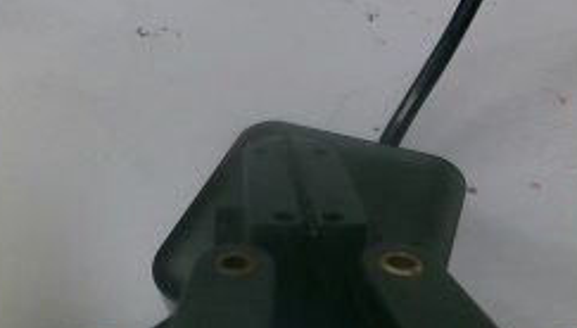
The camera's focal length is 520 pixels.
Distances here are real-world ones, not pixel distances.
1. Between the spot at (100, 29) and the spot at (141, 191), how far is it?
~13.9 centimeters
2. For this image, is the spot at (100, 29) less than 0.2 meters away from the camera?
No.
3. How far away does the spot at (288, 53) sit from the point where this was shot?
The camera is 26.3 centimeters from the spot at (288, 53).
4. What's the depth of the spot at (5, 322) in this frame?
It's roughly 17.0 centimeters from the lens.
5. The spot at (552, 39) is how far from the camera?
The depth is 25.1 centimeters.
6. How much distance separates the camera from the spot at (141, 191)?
Depth: 20.7 centimeters.
